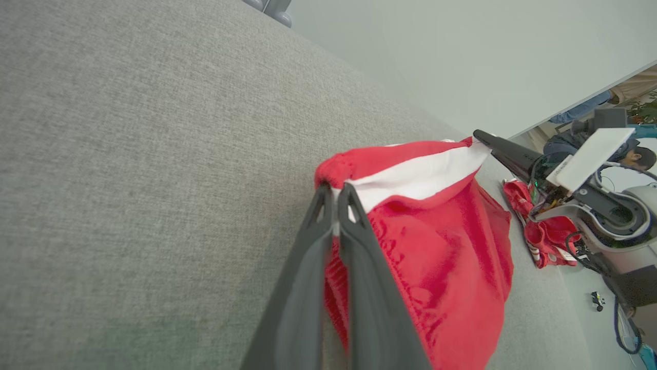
- Where along the depth axis is the red hem near [442, 247], counting from the camera? Give it in mm. Reply in plain English.
- Estimated at 220 millimetres.
- Where along the depth axis is the spot at pixel [121, 28], counting from the camera? Give it in mm. Reply in plain English.
- Estimated at 140 millimetres.
- Where along the depth axis is the spot at pixel [387, 75], counting from the camera? Give it in mm. Reply in plain English.
- Estimated at 667 millimetres.
- Where along the depth axis is the spot at pixel [145, 39], counting from the camera? Give it in mm. Reply in plain English.
- Estimated at 146 millimetres.
- Where along the depth axis is the spot at pixel [602, 86], counting from the camera? Give it in mm. Reply in plain English.
- Estimated at 738 millimetres.
- Where along the depth axis is the spot at pixel [93, 218], counting from the camera? Give it in mm. Reply in plain English.
- Estimated at 97 millimetres.
